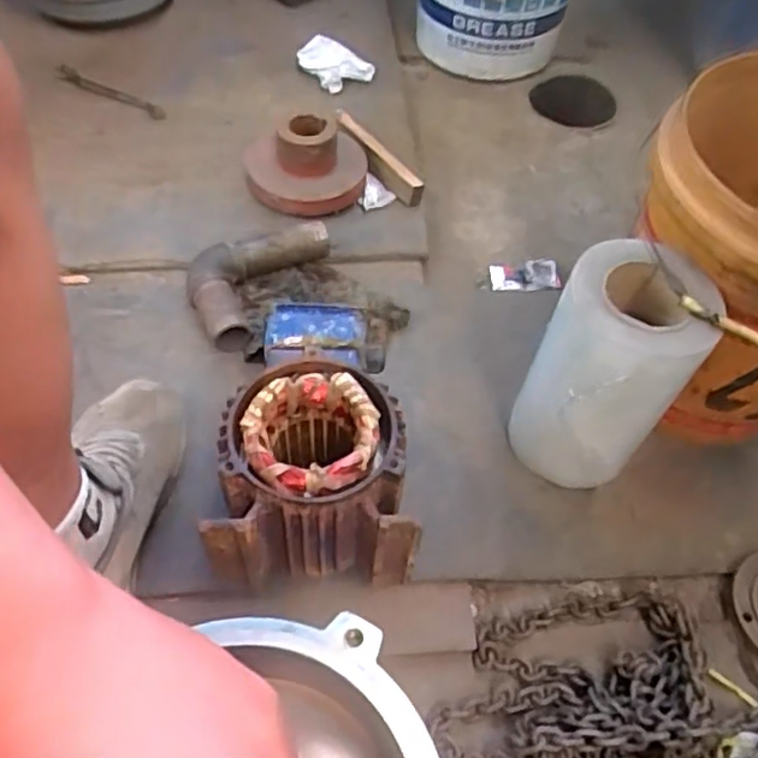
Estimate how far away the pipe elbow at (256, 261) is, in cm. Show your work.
Endpoints: (320, 221), (210, 341)
Real span ≈ 20.3 cm
Apparent span = √((320 − 210)² + (341 − 221)²) = 163 px
Focal length ≈ 730 px
Depth = focal length × real span / apparent span = 730 × 20.3 / 163 = 90.9 cm
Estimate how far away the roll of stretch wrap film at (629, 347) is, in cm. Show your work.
Endpoints: (681, 256), (524, 465)
Real span ≈ 26.7 cm
Apparent span = √((681 − 524)² + (465 − 256)²) = 261 px
Depth = focal length × real span / apparent span = 730 × 26.7 / 261 = 74.7 cm
